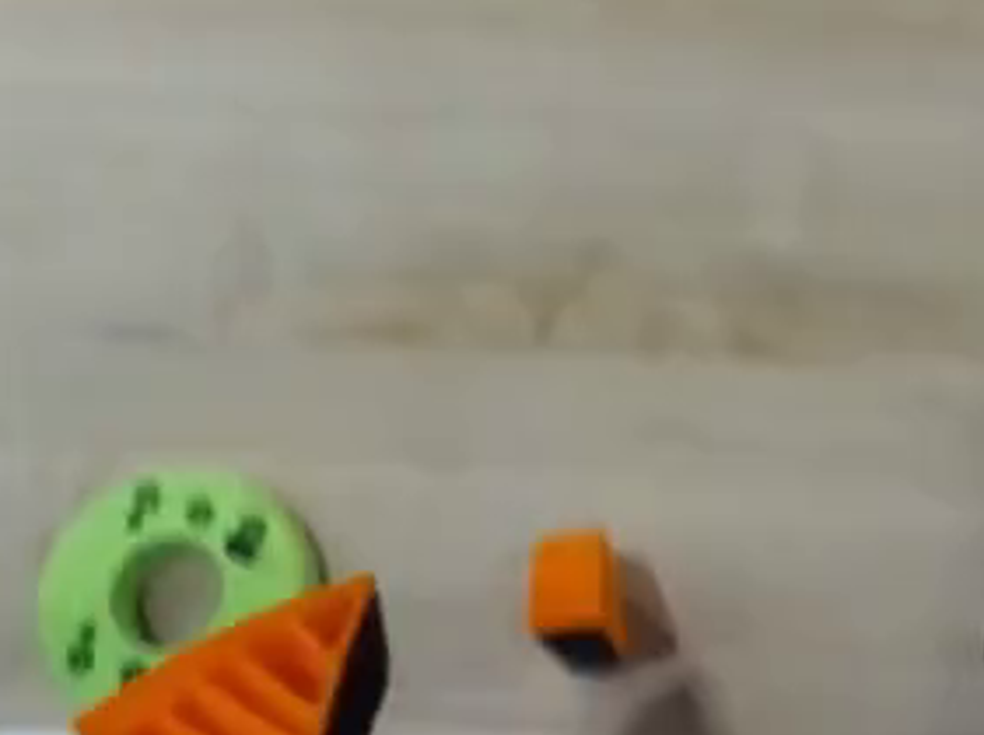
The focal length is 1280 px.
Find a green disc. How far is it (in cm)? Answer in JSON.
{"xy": [201, 509], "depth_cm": 42.6}
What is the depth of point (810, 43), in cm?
48.0
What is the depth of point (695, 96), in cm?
47.6
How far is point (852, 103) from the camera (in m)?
0.472
